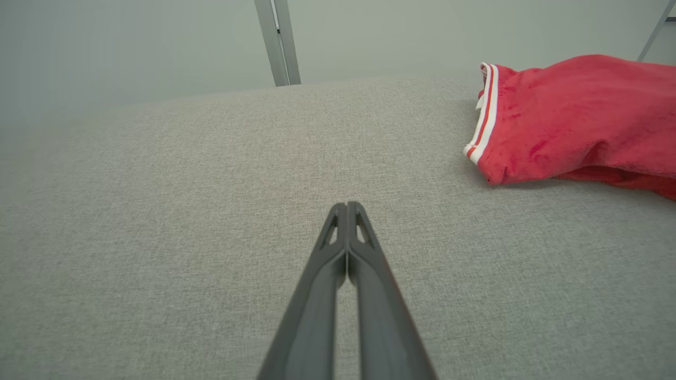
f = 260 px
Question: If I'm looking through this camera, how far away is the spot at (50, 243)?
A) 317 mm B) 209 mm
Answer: B) 209 mm

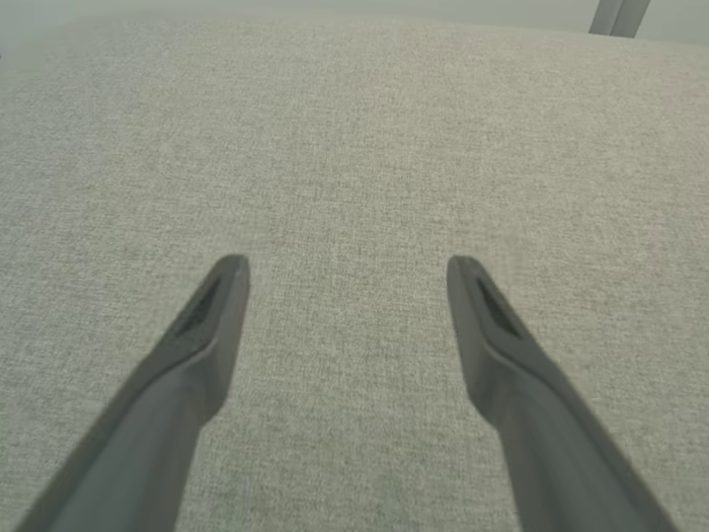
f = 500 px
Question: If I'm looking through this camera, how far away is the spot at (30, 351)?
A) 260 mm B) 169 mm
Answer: B) 169 mm

